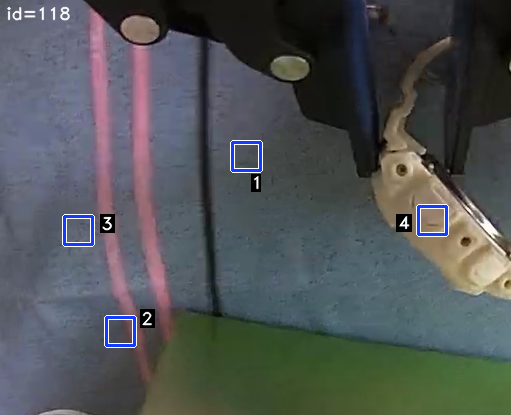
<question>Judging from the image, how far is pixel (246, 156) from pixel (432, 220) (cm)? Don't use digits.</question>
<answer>seven centimetres</answer>
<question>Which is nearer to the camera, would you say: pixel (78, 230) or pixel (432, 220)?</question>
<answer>pixel (432, 220)</answer>
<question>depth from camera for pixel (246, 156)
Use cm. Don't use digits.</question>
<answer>fifteen centimetres</answer>
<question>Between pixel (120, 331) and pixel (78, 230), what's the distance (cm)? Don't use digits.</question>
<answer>five centimetres</answer>
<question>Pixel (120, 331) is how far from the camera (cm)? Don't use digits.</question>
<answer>nineteen centimetres</answer>
